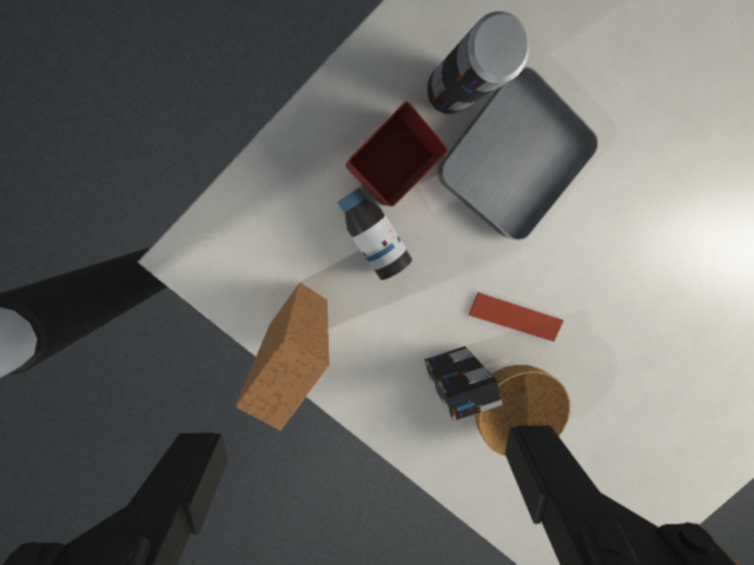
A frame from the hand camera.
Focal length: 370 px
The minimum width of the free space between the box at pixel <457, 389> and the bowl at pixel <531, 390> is 0.8 cm.
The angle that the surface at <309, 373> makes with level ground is 0°.
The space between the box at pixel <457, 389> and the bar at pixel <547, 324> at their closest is 4.2 cm.
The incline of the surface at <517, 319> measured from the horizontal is 0°.
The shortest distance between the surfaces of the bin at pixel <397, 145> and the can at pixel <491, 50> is 3.4 cm.
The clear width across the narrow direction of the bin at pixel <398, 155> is 6.3 cm.
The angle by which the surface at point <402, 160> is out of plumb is 90°.
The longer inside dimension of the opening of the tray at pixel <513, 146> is 15.3 cm.
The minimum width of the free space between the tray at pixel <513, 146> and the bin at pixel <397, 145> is 1.3 cm.
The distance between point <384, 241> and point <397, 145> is 11.8 cm.
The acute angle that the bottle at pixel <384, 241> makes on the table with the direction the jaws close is 57°.
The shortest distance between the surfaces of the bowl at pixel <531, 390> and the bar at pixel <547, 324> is 4.3 cm.
